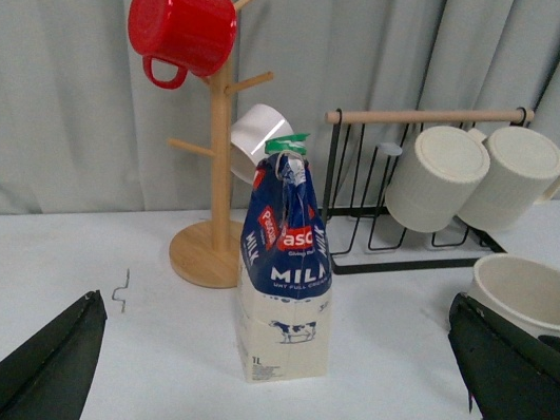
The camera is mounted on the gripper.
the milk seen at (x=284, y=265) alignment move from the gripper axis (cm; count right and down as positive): [2.9, 11.7]
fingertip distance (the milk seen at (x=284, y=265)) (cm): 20.2
